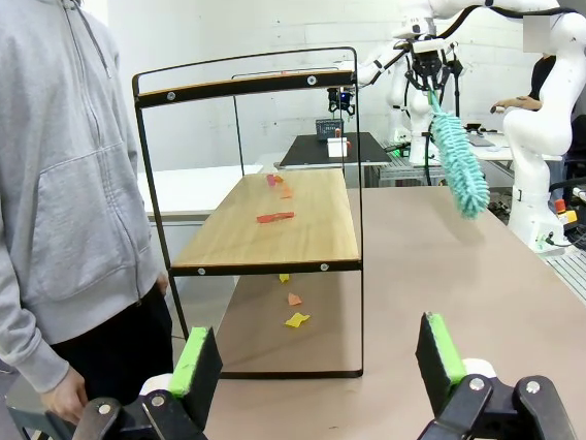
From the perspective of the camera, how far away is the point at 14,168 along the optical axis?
0.348 metres

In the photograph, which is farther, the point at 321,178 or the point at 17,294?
the point at 321,178

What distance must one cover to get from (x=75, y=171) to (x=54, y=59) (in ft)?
0.489

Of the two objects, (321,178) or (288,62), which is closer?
(321,178)

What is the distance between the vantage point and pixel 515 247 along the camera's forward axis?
685 mm

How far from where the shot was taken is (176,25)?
270.6 cm

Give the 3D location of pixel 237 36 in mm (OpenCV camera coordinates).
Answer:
(-537, -1794, 3346)

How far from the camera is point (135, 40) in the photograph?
207.1 centimetres

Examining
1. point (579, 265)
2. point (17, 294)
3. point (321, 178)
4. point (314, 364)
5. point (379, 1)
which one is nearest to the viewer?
point (17, 294)

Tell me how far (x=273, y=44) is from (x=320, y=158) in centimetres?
189.8

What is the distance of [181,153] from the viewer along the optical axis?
9.054 ft

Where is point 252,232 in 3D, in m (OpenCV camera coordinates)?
(-0.049, 0.015, 0.445)

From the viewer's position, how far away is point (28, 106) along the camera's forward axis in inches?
13.35

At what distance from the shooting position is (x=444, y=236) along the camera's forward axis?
0.770m

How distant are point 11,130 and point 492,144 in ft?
8.484

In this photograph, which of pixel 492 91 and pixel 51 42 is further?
pixel 492 91

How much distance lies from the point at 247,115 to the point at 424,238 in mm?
3145

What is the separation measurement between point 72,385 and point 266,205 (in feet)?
1.214

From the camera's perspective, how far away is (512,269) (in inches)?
23.88

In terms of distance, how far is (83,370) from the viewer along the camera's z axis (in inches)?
19.40

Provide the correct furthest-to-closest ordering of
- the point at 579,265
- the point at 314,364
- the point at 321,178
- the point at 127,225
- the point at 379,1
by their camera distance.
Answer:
the point at 379,1
the point at 579,265
the point at 321,178
the point at 127,225
the point at 314,364

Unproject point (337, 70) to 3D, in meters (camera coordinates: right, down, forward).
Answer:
(0.040, -0.133, 0.315)

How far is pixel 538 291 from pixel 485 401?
22.73 inches
